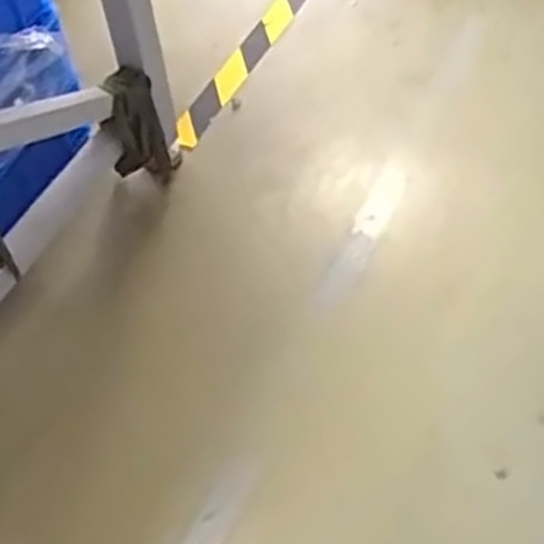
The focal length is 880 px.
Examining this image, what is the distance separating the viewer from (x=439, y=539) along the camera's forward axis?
2.905 feet

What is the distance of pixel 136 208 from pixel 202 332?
0.217 m

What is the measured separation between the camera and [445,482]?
0.921m

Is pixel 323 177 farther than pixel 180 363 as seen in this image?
Yes

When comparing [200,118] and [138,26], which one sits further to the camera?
[200,118]

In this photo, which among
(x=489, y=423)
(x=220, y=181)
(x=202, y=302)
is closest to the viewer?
(x=489, y=423)

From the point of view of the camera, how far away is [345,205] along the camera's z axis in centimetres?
112.1

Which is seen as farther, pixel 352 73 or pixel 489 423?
pixel 352 73

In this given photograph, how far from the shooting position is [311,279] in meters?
1.064

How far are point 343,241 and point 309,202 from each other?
70mm

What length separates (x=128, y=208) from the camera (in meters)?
1.136

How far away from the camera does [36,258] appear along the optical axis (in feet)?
3.262

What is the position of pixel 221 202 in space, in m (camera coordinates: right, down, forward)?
(-0.065, -0.089, 1.126)

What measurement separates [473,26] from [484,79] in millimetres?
103

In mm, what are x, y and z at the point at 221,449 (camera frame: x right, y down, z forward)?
(-53, 185, 957)

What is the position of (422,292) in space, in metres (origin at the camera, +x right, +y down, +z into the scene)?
(0.179, 0.023, 1.050)

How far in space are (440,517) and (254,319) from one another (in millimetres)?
294

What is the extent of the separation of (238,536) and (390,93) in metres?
0.637

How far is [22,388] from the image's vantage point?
984 millimetres

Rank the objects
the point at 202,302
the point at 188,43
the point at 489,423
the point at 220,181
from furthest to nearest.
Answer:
the point at 188,43, the point at 220,181, the point at 202,302, the point at 489,423

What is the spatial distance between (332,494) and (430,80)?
0.614 m

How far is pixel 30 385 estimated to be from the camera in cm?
98.6

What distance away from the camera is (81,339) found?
39.71 inches
